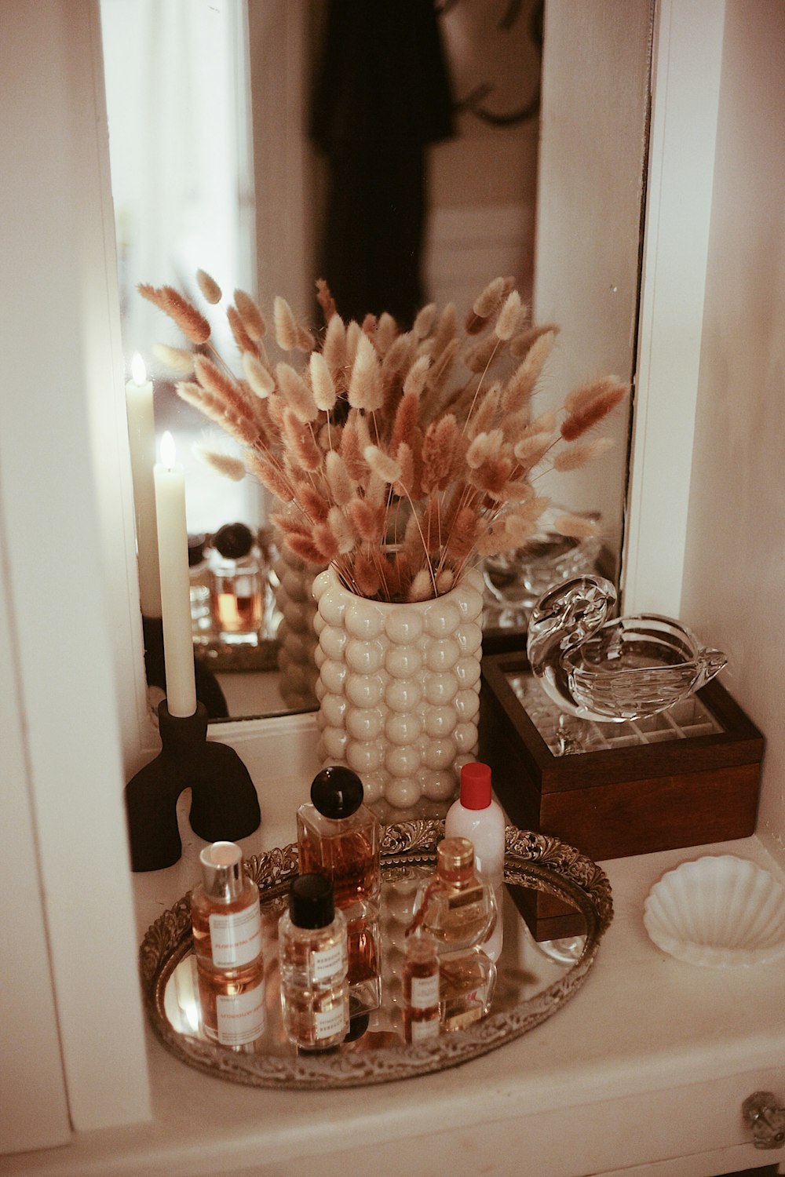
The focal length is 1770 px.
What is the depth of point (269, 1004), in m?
1.254
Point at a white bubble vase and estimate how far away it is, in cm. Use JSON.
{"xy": [400, 692], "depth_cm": 134.4}
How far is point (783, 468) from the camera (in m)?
1.323
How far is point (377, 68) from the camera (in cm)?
131.0
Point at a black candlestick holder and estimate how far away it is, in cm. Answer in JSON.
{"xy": [205, 784], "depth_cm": 137.1}
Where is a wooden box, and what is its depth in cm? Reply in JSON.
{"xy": [620, 774], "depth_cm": 134.4}
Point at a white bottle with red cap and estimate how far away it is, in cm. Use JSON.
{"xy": [480, 833], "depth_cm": 129.7}
